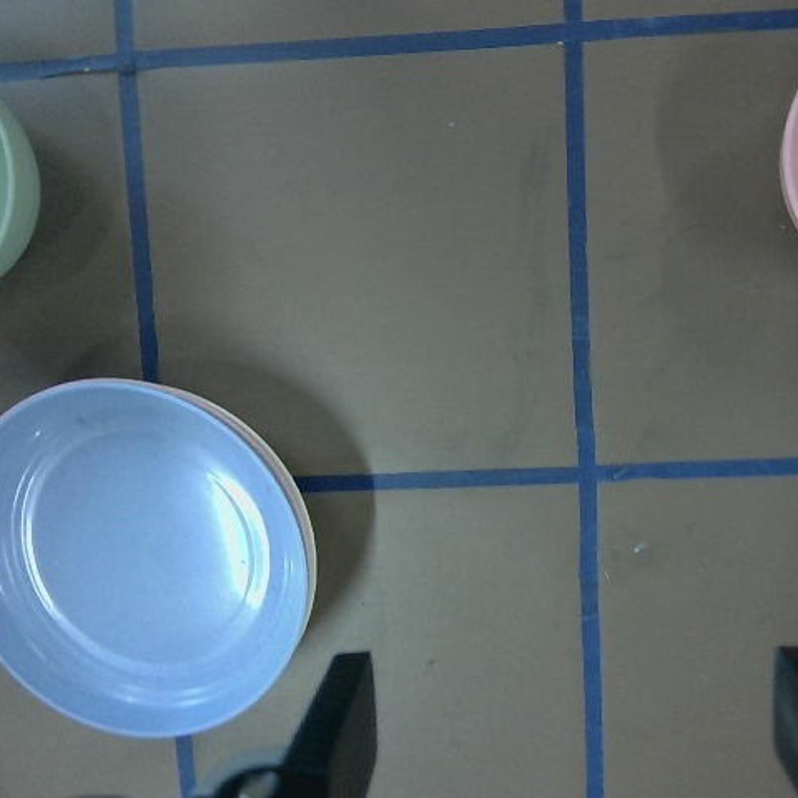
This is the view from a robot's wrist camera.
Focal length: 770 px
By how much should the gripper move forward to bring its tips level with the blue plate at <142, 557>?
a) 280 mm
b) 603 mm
a) 280 mm
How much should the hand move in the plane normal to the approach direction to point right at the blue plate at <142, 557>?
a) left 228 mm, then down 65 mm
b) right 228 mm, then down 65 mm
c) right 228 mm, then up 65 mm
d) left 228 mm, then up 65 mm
a) left 228 mm, then down 65 mm
